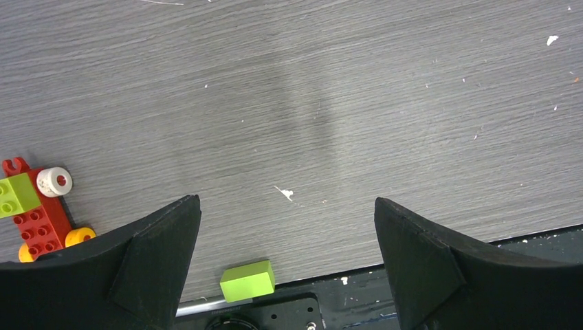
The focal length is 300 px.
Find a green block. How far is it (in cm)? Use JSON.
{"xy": [247, 281], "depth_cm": 29.4}
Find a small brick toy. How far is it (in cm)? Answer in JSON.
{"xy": [33, 188], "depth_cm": 26.3}
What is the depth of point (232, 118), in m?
0.280
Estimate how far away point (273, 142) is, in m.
0.286
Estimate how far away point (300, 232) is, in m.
0.308
